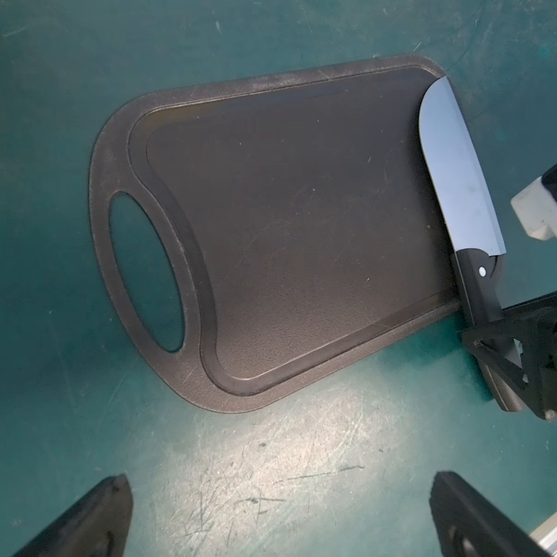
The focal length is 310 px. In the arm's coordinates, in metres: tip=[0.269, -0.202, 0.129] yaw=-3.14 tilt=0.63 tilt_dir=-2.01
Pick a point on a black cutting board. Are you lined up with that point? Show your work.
Black cutting board: at (301, 232)
Going straight down, the gripper lands at: (232, 392)
Gap right in the picture ≈ 0.048 m
Gap up in the picture ≈ 0.102 m
Picture right, in the arm's axes = (cos(yaw), sin(yaw)) = (cos(-3.14), sin(-3.14)) = (-1.000, -0.002)
Picture up, in the arm's axes = (-sin(yaw), cos(yaw)) = (0.002, -1.000)
Move = gap right · picture right + gap up · picture up = 0.048 · (-1.000, -0.002) + 0.102 · (0.002, -1.000) = (-0.048, -0.102) m
Target = tip + move = (0.269, -0.202) + (-0.048, -0.102) = (0.221, -0.304) m
Length of the move = √((-0.048)² + (-0.102)²) = 0.113 m
Lined up (within 0.02 m)? 0.113 ≥ 0.02, so no
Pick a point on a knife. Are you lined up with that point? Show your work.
Knife: at (456, 178)
Going straight down, the gripper lands at: (232, 392)
Gap right in the picture ≈ 0.180 m
Gap up in the picture ≈ 0.153 m
Picture right, in the arm's axes = (cos(yaw), sin(yaw)) = (cos(-3.14), sin(-3.14)) = (-1.000, -0.002)
Picture up, in the arm's axes = (-sin(yaw), cos(yaw)) = (0.002, -1.000)
Move = gap right · picture right + gap up · picture up = 0.180 · (-1.000, -0.002) + 0.153 · (0.002, -1.000) = (-0.180, -0.153) m
Target = tip + move = (0.269, -0.202) + (-0.180, -0.153) = (0.089, -0.355) m
Length of the move = √((-0.180)² + (-0.153)²) = 0.236 m
Lined up (within 0.02 m)? 0.236 ≥ 0.02, so no
